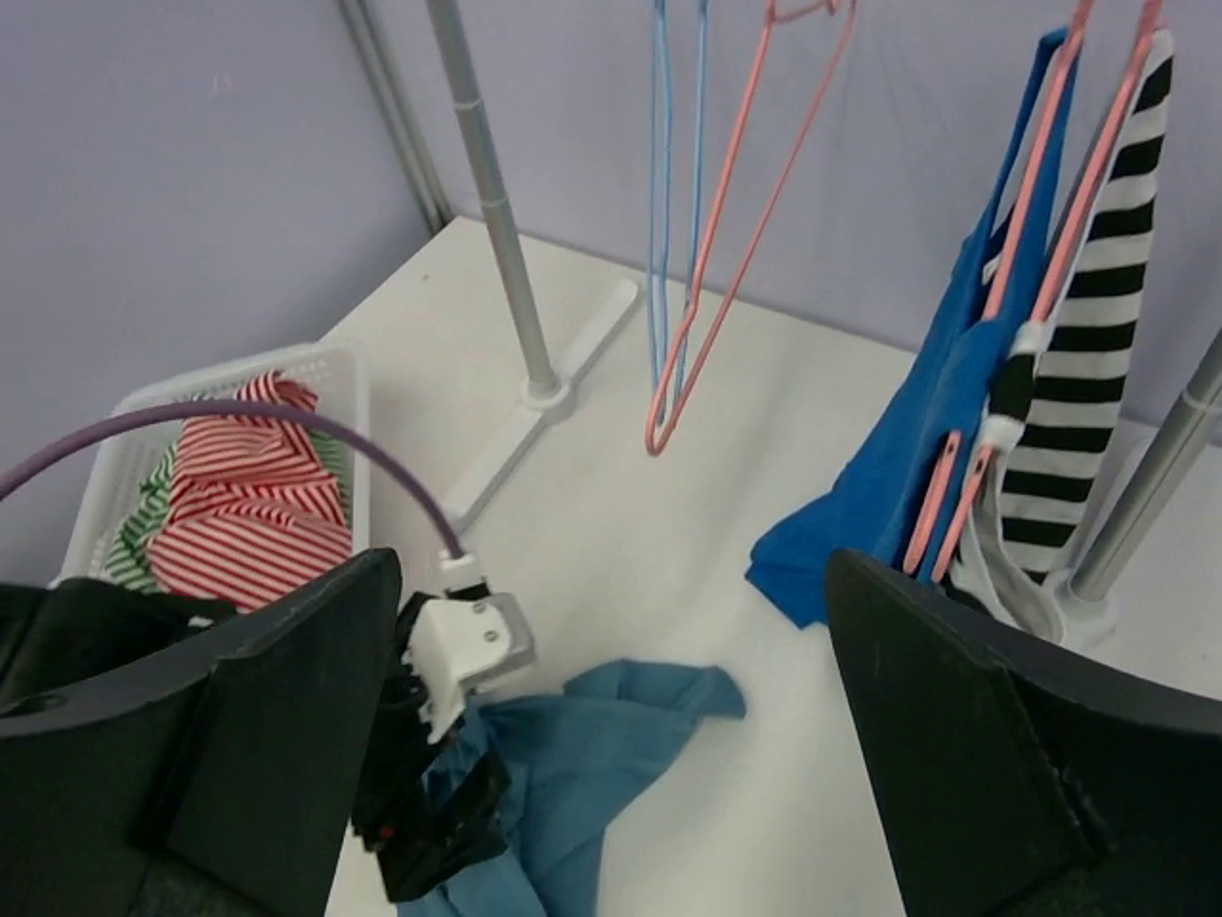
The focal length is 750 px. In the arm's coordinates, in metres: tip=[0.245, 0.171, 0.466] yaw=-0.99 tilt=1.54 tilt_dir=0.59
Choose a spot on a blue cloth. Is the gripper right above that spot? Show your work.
Blue cloth: pixel (583, 753)
Going straight down, the gripper lands at: (717, 907)
Gap right in the image ~ -0.089 m
Gap up in the image ~ 0.098 m
Image right, in the arm's axes = (cos(yaw), sin(yaw)) = (cos(-0.99), sin(-0.99)) = (0.549, -0.836)
Image up, in the arm's axes = (-sin(yaw), cos(yaw)) = (0.836, 0.549)
Move = gap right * image right + gap up * image up = -0.089 * (0.549, -0.836) + 0.098 * (0.836, 0.549) = (0.033, 0.128) m
Target = tip + move = (0.245, 0.171) + (0.033, 0.128) = (0.278, 0.299) m
Distance to move = sqrt(0.033**2 + 0.128**2) = 0.132 m
Lined up (within 0.02 m)? 0.132 >= 0.02, so no
